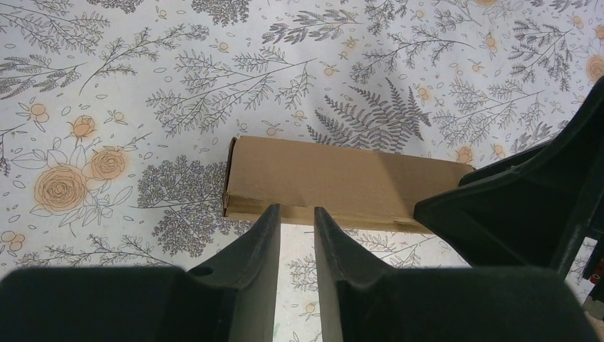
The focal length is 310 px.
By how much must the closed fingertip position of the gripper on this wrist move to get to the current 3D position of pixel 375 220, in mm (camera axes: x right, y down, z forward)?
(48, 10, 43)

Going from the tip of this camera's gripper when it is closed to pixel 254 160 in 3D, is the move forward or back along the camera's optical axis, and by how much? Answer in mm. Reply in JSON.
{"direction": "forward", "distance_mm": 36}

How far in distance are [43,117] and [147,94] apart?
8.7 cm

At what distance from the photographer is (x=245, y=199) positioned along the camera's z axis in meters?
0.17

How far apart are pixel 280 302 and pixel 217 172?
0.13 m

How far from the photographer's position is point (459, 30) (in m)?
0.35

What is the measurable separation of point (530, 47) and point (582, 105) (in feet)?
1.17

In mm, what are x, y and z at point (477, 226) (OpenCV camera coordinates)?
(88, 27, 153)

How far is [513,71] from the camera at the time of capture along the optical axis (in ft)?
1.18

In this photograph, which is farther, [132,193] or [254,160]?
[132,193]

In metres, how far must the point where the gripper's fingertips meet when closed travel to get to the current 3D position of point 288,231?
0.14

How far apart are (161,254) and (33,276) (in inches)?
10.07

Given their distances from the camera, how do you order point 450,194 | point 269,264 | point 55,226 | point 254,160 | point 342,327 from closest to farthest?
point 342,327, point 269,264, point 450,194, point 254,160, point 55,226

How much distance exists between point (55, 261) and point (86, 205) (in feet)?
0.16

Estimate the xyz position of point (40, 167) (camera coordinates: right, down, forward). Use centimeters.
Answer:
(-22.1, -0.5, 25.5)

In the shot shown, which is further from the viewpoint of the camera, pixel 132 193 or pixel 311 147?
pixel 132 193

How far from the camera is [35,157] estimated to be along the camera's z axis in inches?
10.05

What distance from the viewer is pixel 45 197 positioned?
0.829 ft

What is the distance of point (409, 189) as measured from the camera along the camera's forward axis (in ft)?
0.67

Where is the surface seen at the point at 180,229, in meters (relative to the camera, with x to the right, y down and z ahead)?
(-0.108, 0.049, 0.269)

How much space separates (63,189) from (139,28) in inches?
6.34

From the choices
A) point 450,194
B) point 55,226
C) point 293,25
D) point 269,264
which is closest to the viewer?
point 269,264

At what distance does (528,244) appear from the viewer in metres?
0.13

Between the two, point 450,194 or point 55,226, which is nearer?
point 450,194

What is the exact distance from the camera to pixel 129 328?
0.03 m

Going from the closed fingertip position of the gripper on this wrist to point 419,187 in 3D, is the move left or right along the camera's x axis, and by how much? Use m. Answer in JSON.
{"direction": "right", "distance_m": 0.080}

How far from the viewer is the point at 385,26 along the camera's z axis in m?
0.34
